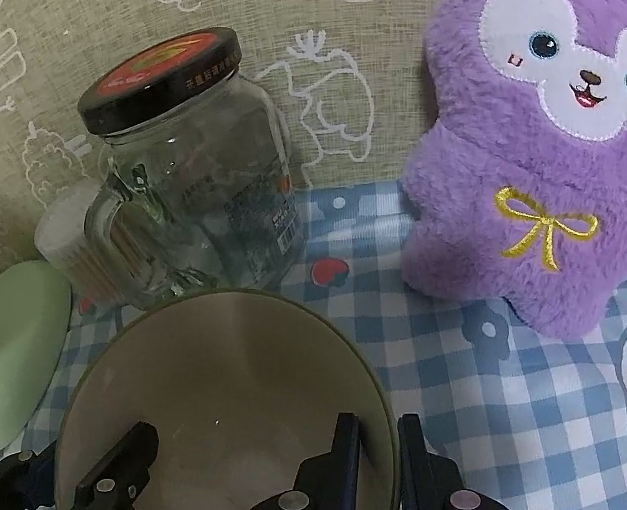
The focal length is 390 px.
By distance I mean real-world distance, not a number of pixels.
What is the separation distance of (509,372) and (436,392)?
3.9 centimetres

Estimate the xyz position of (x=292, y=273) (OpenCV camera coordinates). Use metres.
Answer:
(-0.013, 0.011, 0.230)

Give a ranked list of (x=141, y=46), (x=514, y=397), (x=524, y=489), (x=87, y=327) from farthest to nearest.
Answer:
1. (x=87, y=327)
2. (x=141, y=46)
3. (x=514, y=397)
4. (x=524, y=489)

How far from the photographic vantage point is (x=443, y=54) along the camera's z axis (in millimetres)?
146

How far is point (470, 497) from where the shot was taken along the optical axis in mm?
66

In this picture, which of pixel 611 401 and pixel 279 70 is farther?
pixel 279 70

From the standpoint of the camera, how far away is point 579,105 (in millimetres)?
111

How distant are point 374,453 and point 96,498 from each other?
95 millimetres

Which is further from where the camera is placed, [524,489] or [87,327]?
[87,327]

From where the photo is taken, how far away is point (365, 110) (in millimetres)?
225

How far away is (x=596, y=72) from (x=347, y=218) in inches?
6.84

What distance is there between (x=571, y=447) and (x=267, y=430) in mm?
143

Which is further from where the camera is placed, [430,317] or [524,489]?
[430,317]

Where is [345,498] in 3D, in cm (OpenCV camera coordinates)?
(0.6, 5.3, 7.3)

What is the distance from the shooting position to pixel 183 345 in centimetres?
14.9

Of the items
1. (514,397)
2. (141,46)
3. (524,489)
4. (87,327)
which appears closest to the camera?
(524,489)

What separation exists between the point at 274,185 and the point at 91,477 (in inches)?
5.93

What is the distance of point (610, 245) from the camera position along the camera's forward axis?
127 millimetres

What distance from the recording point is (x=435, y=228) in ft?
0.564

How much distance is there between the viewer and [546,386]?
0.156m

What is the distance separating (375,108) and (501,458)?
0.671ft

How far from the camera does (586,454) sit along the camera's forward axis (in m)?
0.129

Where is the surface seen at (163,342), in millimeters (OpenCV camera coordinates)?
(-63, 33, 147)
